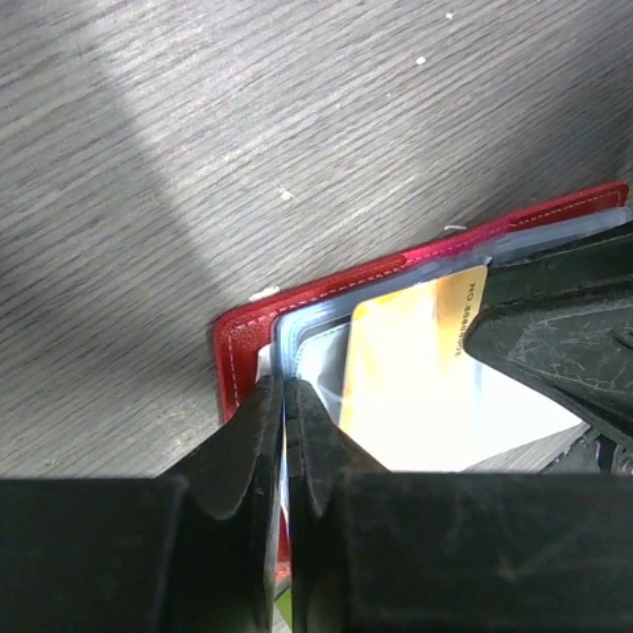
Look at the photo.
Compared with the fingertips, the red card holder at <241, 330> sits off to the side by 8 mm to the left.
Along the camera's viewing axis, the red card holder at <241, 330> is 138 mm out.
